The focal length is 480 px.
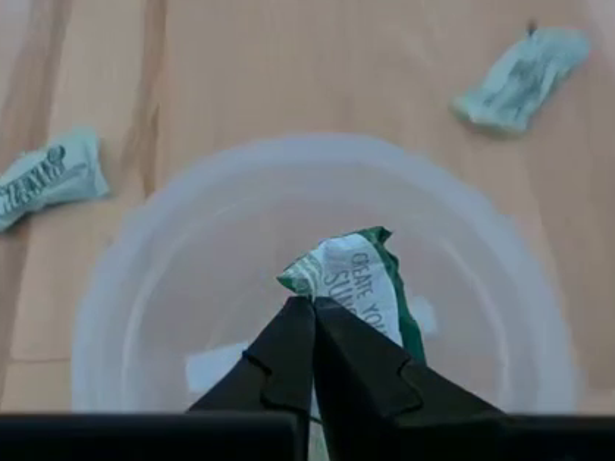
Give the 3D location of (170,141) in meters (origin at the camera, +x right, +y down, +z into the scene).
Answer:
(-0.058, -0.038, 0.197)

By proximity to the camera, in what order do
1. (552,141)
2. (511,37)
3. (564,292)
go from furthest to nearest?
(511,37), (552,141), (564,292)

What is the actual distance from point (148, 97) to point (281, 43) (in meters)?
0.064

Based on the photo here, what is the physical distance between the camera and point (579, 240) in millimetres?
179

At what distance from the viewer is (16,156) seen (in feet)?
0.644

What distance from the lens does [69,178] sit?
7.23 inches

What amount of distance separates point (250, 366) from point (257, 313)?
8.5 cm

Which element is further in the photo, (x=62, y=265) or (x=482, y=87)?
(x=482, y=87)

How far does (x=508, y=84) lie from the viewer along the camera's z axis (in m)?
0.203

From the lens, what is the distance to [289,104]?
0.663 ft

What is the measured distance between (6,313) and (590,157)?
0.757ft

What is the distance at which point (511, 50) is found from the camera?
210 millimetres

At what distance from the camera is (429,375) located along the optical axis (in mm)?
71

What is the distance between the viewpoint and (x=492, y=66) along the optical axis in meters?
0.208

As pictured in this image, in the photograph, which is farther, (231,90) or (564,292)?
(231,90)

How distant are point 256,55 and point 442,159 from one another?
0.093m

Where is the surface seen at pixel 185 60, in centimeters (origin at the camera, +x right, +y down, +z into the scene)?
(-5.6, -7.7, 21.2)
